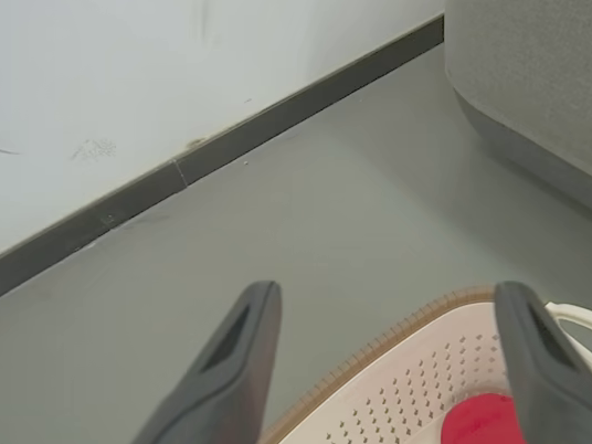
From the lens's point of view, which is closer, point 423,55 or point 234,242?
point 234,242

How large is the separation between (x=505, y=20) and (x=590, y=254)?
28.3cm

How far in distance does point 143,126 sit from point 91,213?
5.15 inches

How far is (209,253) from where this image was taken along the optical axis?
27.55 inches

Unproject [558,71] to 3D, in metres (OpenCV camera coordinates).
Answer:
(0.240, -0.141, 0.469)

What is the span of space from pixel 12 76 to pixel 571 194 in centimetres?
61.3

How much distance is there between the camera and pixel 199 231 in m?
0.729

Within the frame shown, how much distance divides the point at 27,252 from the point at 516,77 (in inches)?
24.03

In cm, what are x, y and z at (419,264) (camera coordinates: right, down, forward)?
(14.5, 5.0, 62.1)

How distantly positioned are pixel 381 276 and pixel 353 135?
0.858 ft

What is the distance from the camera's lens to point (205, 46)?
2.297 feet

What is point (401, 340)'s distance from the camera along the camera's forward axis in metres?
0.380

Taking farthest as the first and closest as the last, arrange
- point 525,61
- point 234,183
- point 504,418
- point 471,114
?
point 234,183, point 471,114, point 525,61, point 504,418

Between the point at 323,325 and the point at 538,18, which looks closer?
the point at 538,18

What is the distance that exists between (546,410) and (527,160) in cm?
58.6

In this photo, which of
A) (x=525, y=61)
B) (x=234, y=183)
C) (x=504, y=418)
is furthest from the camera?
(x=234, y=183)

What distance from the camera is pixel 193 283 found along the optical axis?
673 millimetres

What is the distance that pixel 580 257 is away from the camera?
0.578 m

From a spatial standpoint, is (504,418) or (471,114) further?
(471,114)

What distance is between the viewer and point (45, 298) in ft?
2.315

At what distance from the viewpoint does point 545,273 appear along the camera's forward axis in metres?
0.574

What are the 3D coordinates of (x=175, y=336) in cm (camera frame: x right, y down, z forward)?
(-13.4, 12.9, 62.6)

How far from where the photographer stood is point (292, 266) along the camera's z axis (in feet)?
2.159
